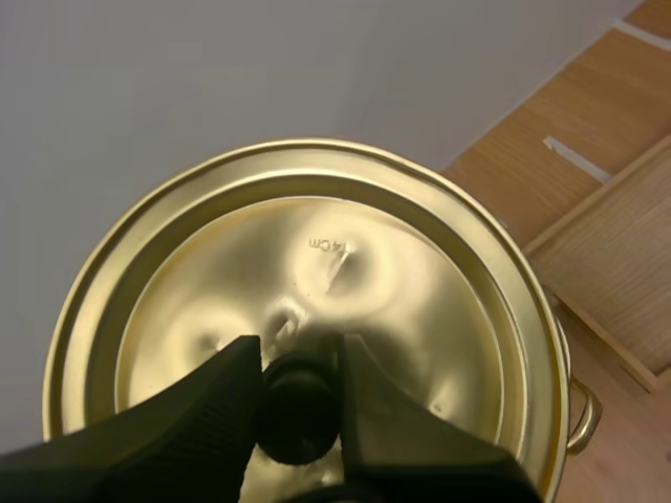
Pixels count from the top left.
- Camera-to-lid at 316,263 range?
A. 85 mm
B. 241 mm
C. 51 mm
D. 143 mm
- D
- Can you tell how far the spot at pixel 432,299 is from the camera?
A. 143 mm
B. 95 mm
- A
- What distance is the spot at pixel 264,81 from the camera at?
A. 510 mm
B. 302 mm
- B
